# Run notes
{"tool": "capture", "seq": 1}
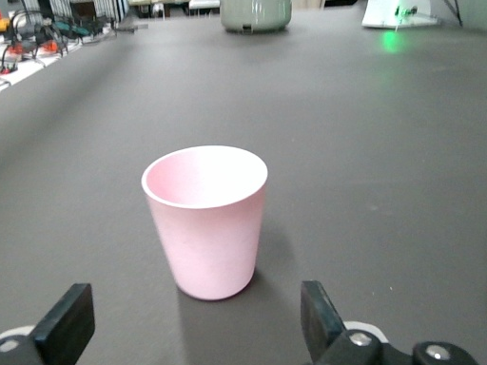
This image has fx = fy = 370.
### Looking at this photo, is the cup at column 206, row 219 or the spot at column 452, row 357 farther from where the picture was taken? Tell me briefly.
I think the cup at column 206, row 219.

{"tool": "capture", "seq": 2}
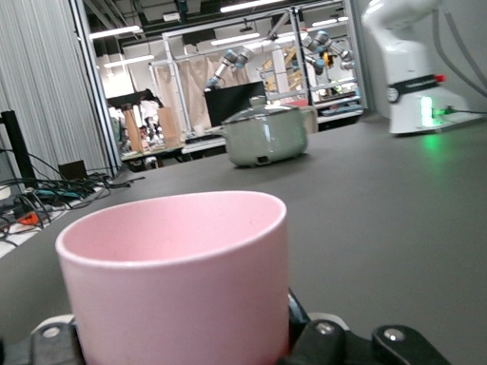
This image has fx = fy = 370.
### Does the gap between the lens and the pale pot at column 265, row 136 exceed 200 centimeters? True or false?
False.

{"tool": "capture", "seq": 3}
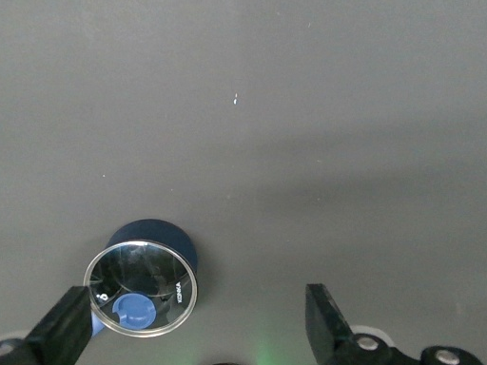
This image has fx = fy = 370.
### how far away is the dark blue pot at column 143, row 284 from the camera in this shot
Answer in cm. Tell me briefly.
54.1 centimeters from the camera.

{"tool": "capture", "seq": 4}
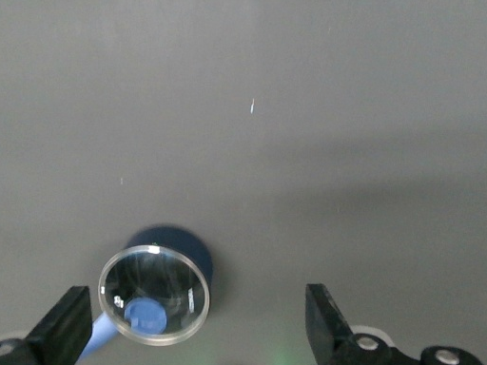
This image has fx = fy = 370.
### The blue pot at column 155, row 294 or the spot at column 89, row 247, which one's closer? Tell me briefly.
The blue pot at column 155, row 294 is the nearer one.

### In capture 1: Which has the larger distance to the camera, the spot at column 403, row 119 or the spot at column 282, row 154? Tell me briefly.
It's the spot at column 403, row 119.

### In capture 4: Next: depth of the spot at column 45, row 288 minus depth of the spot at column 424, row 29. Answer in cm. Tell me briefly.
Roughly 15.8 centimeters.

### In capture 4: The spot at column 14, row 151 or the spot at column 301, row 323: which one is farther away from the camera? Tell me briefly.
The spot at column 301, row 323 is farther.

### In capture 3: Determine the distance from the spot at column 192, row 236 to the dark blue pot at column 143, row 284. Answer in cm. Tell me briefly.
I get 12.0 centimeters.

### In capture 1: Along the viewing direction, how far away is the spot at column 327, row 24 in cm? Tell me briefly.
The depth is 131.9 centimeters.

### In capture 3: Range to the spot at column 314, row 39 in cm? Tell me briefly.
Approximately 53.2 centimeters.

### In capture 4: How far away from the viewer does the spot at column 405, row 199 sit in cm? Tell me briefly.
Its depth is about 58.9 centimeters.

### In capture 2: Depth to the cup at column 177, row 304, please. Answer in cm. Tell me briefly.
Roughly 8.5 centimeters from the viewpoint.

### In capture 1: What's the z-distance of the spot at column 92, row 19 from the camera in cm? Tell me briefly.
That's 155.3 centimeters.

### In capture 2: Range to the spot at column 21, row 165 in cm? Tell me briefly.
It's roughly 115.1 centimeters from the lens.

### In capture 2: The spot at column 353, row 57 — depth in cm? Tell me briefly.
I'd say 168.1 centimeters.

